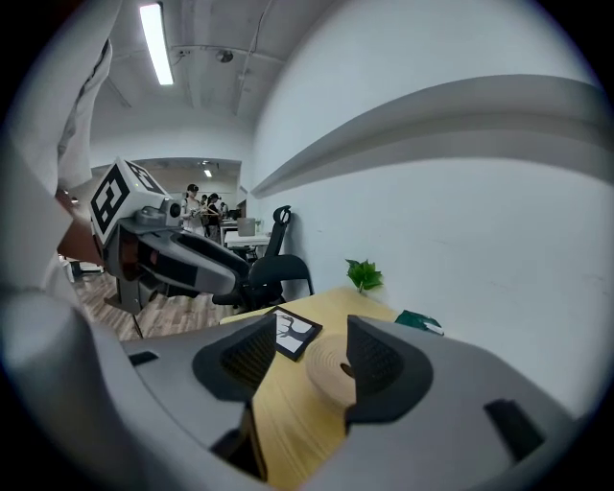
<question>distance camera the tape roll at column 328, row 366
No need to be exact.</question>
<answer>I'd say 25 cm.</answer>
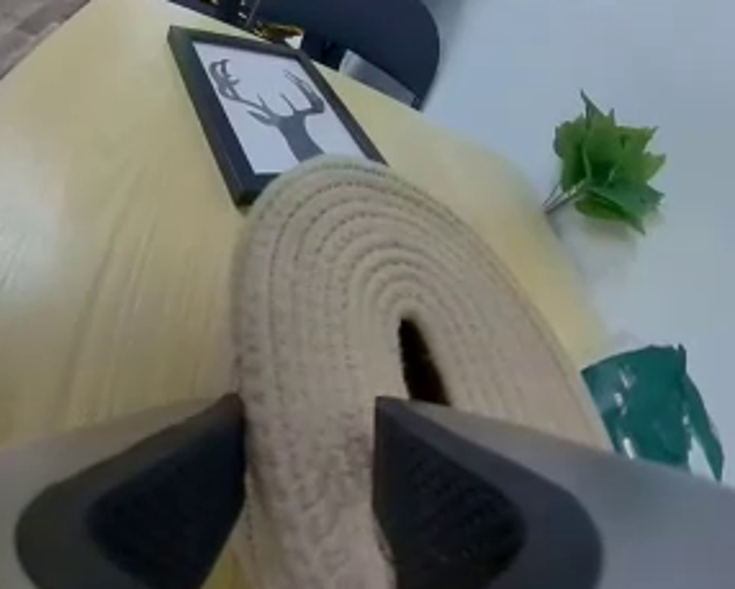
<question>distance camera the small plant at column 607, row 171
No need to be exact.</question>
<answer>I'd say 43 cm.</answer>
